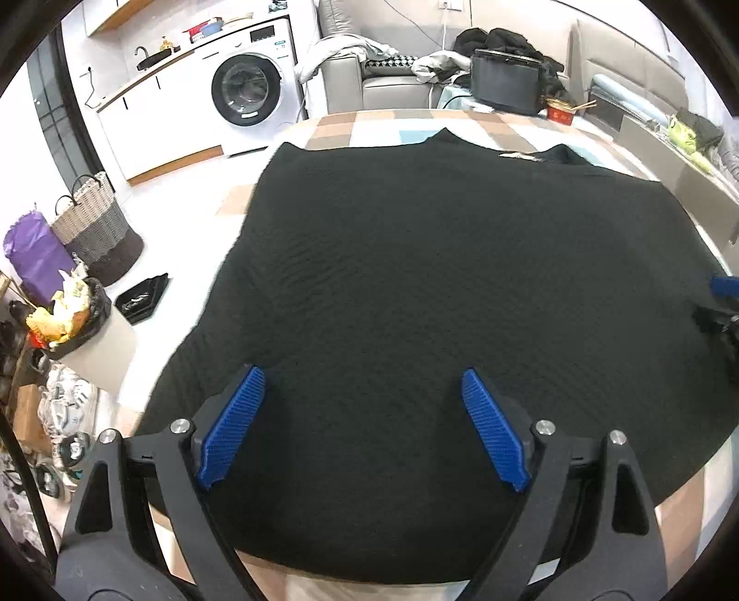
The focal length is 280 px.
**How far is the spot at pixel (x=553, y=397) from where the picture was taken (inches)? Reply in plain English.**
From the lens, the spot at pixel (x=553, y=397) is about 4.4 in away.

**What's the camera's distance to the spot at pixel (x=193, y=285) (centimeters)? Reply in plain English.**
In camera coordinates, the spot at pixel (x=193, y=285) has a depth of 20.2 cm.

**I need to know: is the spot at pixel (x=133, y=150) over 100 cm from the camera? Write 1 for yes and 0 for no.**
1

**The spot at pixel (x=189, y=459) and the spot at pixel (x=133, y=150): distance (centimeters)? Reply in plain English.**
The distance of the spot at pixel (x=189, y=459) from the spot at pixel (x=133, y=150) is about 307.2 cm.

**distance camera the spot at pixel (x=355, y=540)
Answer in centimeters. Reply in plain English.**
From the lens, the spot at pixel (x=355, y=540) is about 8.3 cm away.

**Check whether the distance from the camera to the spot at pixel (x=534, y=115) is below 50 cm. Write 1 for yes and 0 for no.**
0

